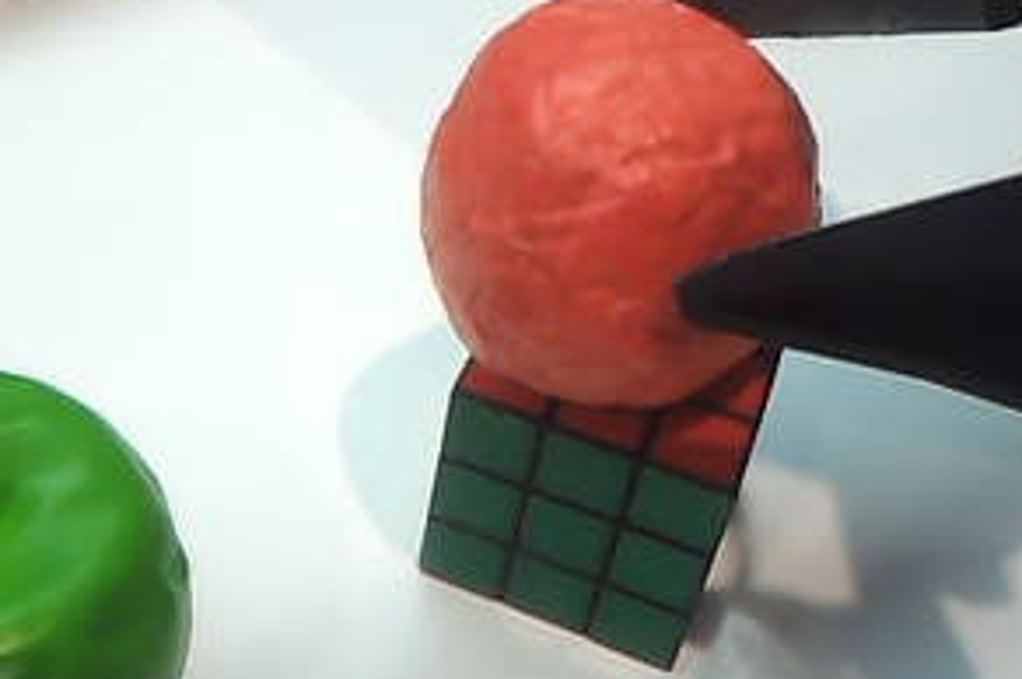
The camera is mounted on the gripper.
Query: The orange-red fruit seen at (624,145) — how wide is it in reality, in inches?
Result: I'd estimate 2.2 in.
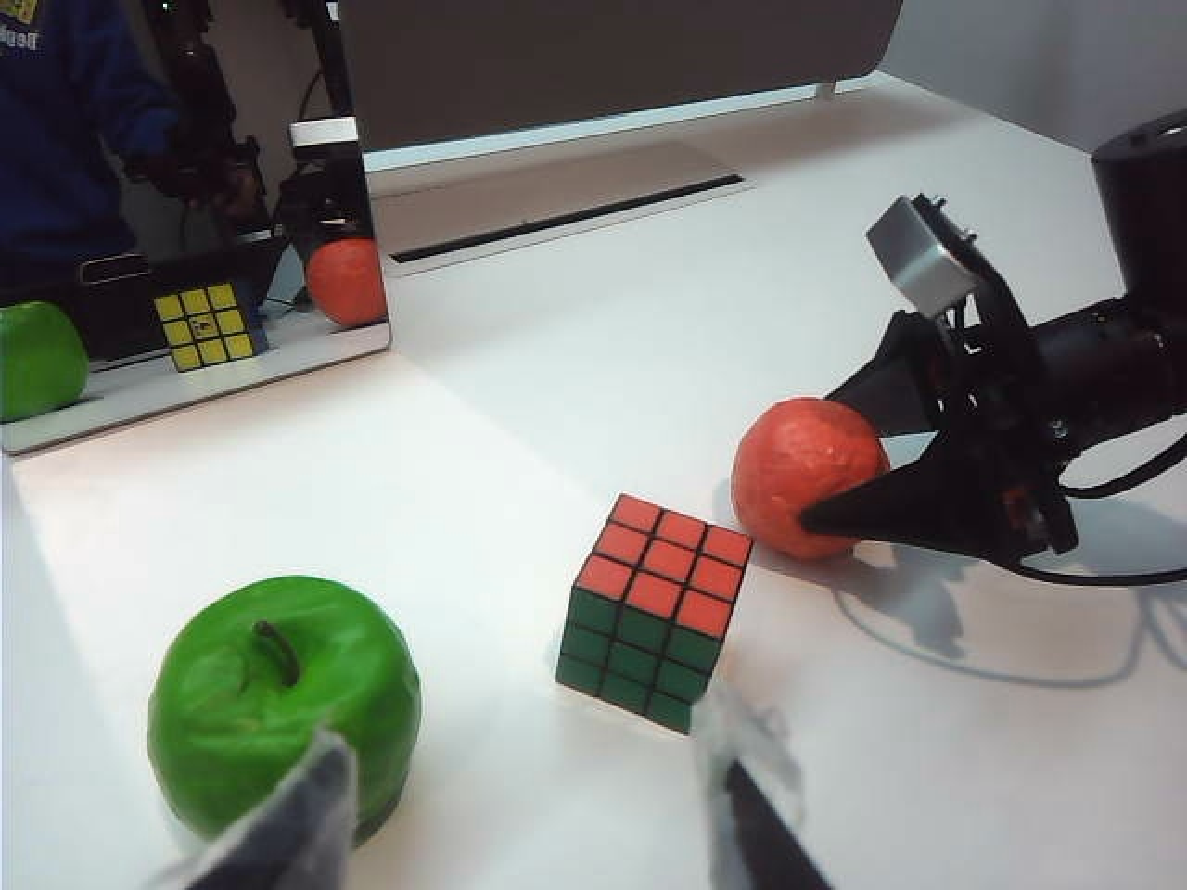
Query: The cube seen at (653,597) — how wide is it in reality, in inches?
Result: I'd estimate 2.2 in.
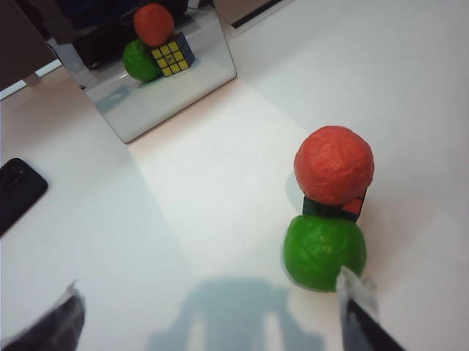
Query: The red fruit seen at (334,166) — how wide is it in reality, in inches?
Result: I'd estimate 2.8 in.
